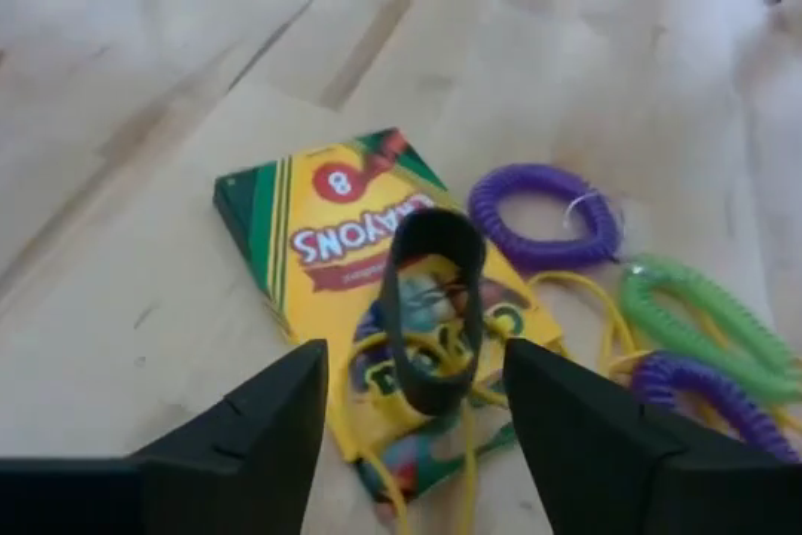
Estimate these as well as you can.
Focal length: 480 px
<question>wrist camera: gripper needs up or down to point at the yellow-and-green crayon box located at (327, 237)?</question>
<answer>up</answer>
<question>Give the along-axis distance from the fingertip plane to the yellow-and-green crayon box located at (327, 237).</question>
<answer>0.045 metres</answer>
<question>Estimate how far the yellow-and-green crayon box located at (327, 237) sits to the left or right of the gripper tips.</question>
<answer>left: 0.025 metres</answer>
